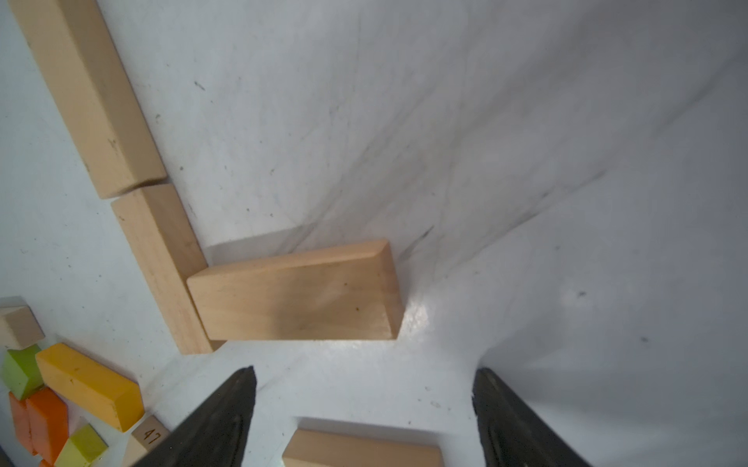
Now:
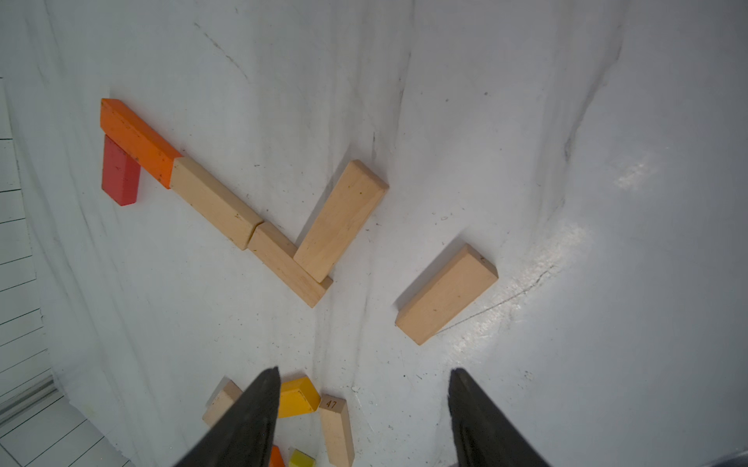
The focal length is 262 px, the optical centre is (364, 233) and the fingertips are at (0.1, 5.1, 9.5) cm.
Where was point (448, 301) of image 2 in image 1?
out of view
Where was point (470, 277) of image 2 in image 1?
out of view
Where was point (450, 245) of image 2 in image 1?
[417, 432]
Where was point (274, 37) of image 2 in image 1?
out of view
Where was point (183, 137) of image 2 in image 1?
out of view
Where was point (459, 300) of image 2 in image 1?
out of view
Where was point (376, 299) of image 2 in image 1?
[276, 395]
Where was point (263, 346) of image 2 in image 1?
[92, 313]
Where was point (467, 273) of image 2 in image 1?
out of view
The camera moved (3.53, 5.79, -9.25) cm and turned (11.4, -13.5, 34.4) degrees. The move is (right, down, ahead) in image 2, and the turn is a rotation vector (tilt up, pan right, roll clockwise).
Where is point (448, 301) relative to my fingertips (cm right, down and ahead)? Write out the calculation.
In image 1: out of view, so can't triangulate
Depth by eye ~ 17.5 cm
Right of the camera ~ 5.6 cm
Down from the camera ~ 4.2 cm
Offset = (right, down, depth) - fingertips = (5.6, 4.2, 17.5) - (0.1, 5.1, 9.5) = (5.5, -0.9, 8.0) cm
Between the fingers? no
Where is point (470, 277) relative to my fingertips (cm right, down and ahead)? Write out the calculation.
In image 1: out of view, so can't triangulate
Depth by eye ~ 16.5 cm
Right of the camera ~ 6.6 cm
Down from the camera ~ 2.6 cm
Offset = (right, down, depth) - fingertips = (6.6, 2.6, 16.5) - (0.1, 5.1, 9.5) = (6.5, -2.5, 7.0) cm
Between the fingers? no
